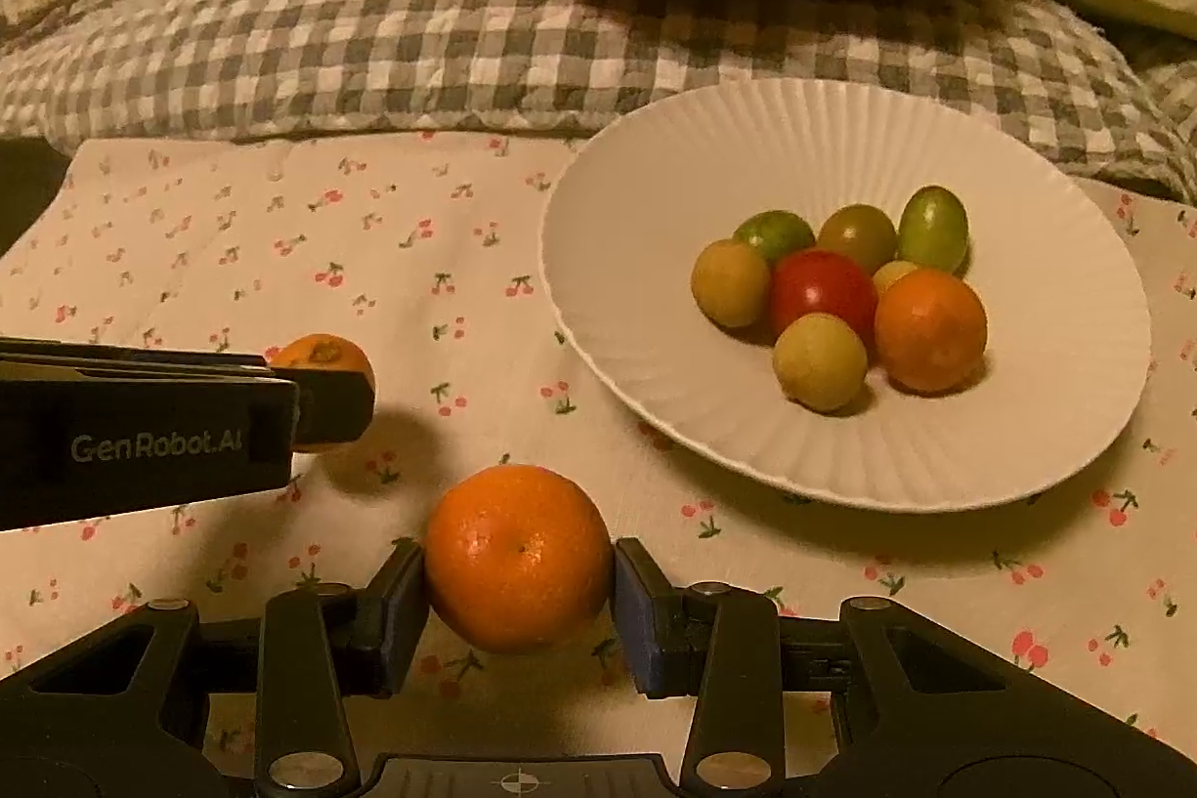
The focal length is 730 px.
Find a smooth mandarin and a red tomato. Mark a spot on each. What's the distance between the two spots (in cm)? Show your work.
Smooth mandarin: pixel (517, 558), depth: about 12.0 cm
Red tomato: pixel (822, 291), depth: about 20.9 cm
Gap across the image: about 10.8 cm
Depth gap = 20.9 - 12.0 = 8.9 cm
Total distance = sqrt(gap across the image^2 + depth gap^2) = sqrt(10.8^2 + 8.9^2) = 14.0 cm
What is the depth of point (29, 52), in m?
0.539
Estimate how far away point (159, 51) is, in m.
0.414
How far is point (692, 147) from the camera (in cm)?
27.3
